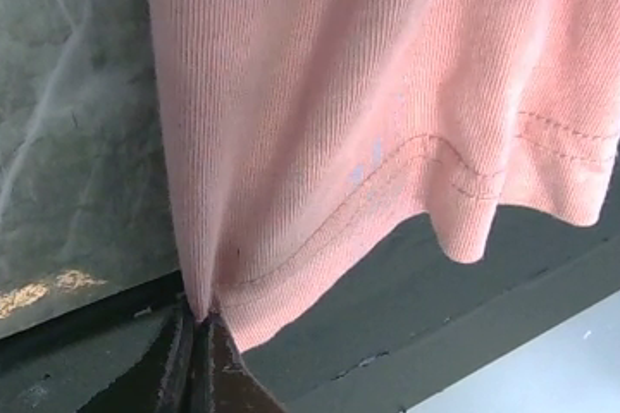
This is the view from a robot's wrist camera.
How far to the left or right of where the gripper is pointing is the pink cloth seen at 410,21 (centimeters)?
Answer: 3.8 cm right
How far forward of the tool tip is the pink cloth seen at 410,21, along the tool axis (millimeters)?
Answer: 26 mm
